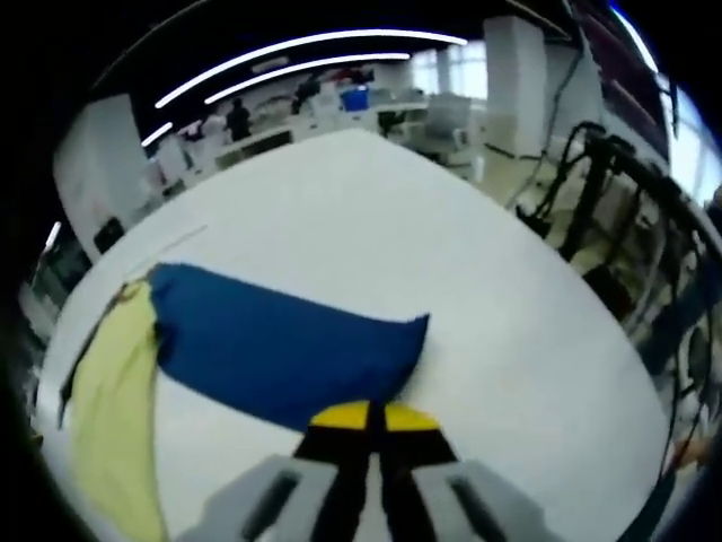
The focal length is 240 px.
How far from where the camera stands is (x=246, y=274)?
0.228 metres

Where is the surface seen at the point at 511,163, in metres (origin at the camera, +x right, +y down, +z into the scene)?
(2.048, -1.889, 2.621)

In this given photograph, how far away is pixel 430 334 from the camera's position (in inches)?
6.03

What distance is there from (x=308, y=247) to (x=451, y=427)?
211 mm

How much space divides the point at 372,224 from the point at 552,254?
19.7 cm

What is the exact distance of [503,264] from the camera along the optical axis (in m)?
0.187

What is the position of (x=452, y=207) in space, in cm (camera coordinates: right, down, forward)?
(9.9, -10.4, 26.1)

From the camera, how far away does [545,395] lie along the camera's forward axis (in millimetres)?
109

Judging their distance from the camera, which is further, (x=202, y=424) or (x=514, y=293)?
(x=514, y=293)

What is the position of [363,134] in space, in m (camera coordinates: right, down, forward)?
(-0.024, -0.530, 0.668)

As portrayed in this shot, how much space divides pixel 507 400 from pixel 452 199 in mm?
245

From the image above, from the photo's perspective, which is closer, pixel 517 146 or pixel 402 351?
pixel 402 351

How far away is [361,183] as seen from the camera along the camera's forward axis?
344mm

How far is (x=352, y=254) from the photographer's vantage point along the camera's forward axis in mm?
222

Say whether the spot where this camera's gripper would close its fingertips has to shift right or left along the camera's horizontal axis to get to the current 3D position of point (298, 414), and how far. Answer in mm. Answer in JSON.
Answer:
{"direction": "left", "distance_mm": 55}

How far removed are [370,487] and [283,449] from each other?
5.6cm

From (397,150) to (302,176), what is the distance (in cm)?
22.0

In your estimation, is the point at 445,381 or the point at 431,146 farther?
the point at 431,146

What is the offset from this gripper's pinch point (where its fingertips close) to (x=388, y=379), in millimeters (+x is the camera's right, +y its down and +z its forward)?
(-1, -5, 3)

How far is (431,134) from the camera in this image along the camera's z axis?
1871mm

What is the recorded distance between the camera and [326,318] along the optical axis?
0.554 ft

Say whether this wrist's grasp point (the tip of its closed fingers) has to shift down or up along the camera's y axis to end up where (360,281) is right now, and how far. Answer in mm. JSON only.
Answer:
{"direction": "up", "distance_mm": 65}

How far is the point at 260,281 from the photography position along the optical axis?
216 millimetres

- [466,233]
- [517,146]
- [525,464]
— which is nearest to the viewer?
[525,464]

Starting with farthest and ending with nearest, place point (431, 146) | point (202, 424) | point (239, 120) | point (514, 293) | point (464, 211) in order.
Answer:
point (239, 120)
point (431, 146)
point (464, 211)
point (514, 293)
point (202, 424)

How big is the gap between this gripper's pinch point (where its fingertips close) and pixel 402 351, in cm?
2.5

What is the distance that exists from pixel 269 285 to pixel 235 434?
0.138m
